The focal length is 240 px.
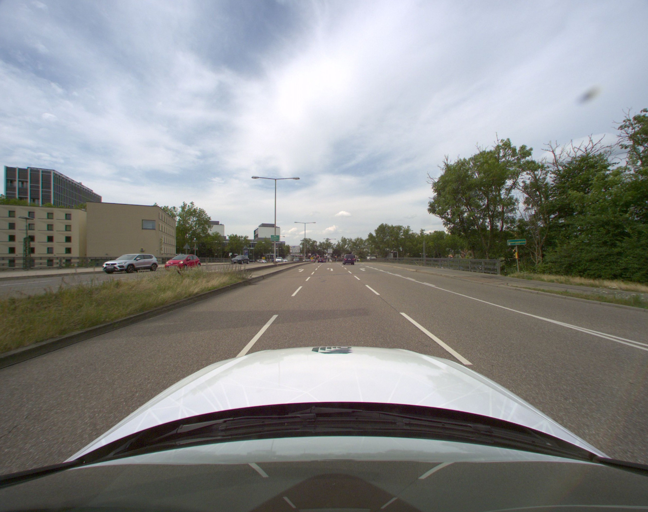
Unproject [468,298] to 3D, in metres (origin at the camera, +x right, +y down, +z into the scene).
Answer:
(5.09, 1.56, 8.84)

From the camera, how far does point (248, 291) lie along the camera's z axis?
11.0 m

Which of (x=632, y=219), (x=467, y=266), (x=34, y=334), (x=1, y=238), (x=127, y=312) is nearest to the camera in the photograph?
(x=34, y=334)

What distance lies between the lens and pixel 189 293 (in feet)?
27.4

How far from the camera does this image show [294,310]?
7.00m

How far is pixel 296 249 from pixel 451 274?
31.5 m

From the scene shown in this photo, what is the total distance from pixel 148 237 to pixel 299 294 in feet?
206

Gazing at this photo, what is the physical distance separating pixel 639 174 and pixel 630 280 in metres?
5.55

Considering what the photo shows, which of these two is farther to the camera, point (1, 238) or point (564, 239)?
point (1, 238)

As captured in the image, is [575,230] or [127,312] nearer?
[127,312]

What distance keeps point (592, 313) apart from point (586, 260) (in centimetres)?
873

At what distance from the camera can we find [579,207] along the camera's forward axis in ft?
46.0

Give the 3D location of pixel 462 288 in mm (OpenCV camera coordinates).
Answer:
(6466, 1606, 11690)

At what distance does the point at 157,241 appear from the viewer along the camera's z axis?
5791cm

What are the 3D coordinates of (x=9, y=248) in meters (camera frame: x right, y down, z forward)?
(-73.11, -1.37, 55.58)

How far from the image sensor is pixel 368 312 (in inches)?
259

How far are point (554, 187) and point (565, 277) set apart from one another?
696 centimetres

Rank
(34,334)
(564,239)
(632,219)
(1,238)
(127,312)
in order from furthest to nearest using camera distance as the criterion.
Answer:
(1,238)
(564,239)
(632,219)
(127,312)
(34,334)

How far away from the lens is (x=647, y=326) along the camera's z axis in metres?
5.71

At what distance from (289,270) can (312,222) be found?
1569 inches

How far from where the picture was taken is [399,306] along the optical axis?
7.24 metres

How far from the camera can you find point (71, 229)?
2354 inches
